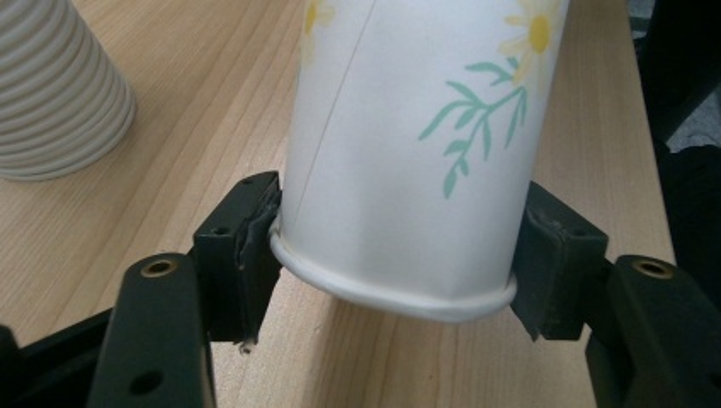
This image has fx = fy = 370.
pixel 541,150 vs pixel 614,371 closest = pixel 614,371
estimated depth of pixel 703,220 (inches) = 8
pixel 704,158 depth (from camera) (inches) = 10
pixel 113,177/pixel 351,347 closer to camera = pixel 351,347
